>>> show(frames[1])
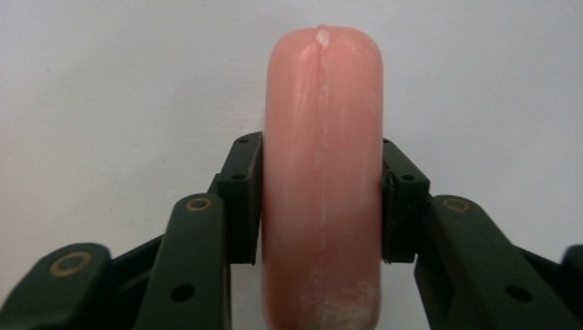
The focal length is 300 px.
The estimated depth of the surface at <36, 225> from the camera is 11 cm.
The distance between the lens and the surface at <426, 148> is 13 cm.
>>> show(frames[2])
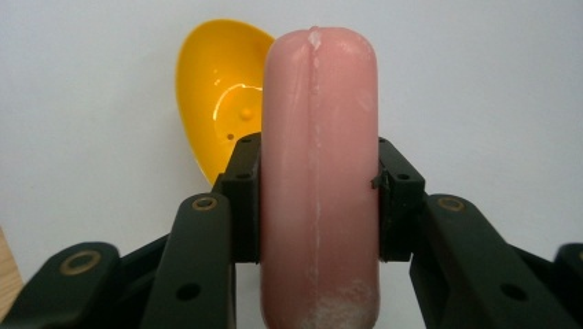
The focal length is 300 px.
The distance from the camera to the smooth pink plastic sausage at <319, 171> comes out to 8 cm.
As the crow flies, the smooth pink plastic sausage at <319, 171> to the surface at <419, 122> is 17 cm.
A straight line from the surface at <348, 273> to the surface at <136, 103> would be 19 cm long.
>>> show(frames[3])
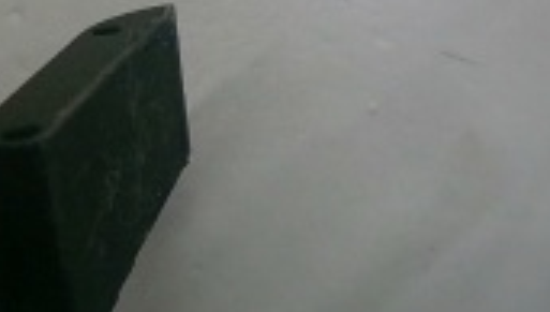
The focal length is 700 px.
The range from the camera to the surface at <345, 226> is 12 cm.
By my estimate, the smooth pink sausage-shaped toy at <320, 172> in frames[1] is 8 cm from the camera.
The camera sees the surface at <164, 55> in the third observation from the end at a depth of 12 cm.
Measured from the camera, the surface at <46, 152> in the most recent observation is 7 cm away.
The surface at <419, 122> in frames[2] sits 22 cm from the camera.
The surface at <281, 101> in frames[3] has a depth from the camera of 12 cm.
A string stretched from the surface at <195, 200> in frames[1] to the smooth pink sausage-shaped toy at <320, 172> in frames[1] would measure 3 cm.
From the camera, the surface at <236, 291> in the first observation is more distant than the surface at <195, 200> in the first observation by 4 cm.
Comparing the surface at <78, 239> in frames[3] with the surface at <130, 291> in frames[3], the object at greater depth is the surface at <130, 291> in frames[3].
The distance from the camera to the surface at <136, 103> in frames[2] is 20 cm.
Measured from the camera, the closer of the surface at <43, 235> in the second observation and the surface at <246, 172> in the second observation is the surface at <246, 172> in the second observation.
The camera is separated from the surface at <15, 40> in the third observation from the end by 11 cm.
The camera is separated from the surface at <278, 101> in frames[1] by 8 cm.
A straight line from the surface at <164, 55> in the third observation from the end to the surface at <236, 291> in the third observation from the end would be 10 cm long.
